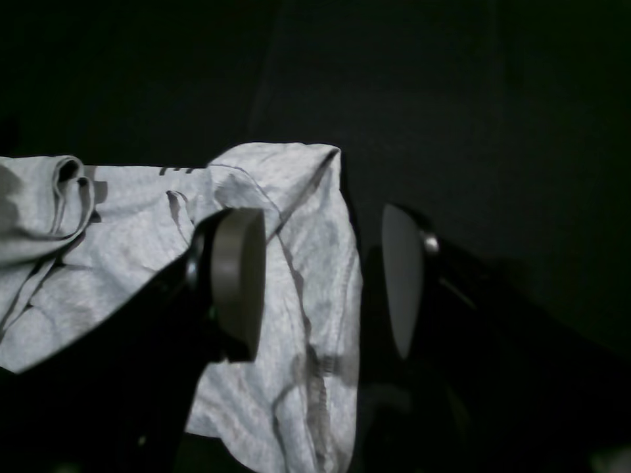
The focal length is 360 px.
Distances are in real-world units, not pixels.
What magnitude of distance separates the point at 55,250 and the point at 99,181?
7.1cm

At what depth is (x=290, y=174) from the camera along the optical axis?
267 mm

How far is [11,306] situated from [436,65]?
41.8cm

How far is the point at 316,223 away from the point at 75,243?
0.692 ft

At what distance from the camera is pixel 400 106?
12.18 inches

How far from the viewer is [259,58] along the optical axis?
0.35 meters

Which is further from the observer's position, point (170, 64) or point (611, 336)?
point (170, 64)

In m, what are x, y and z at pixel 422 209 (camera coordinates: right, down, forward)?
(0.083, -0.021, 0.276)

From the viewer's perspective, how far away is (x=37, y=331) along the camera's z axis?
29.6 cm

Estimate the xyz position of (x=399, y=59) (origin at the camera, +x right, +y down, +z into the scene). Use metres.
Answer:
(0.076, -0.161, 0.326)

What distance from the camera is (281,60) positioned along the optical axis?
34.9 cm

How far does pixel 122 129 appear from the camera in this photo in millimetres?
356

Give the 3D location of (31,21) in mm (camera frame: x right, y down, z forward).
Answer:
(-356, -269, 450)

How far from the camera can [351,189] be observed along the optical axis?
0.957 feet

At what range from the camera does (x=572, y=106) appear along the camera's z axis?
0.28 meters

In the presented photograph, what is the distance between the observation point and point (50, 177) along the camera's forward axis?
0.32 meters

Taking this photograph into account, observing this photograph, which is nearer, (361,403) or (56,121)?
(361,403)

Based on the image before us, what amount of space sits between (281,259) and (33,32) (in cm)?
45.6

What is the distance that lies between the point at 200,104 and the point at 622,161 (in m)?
0.36

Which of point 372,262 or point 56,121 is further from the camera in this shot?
point 56,121

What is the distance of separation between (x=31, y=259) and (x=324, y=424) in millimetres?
276
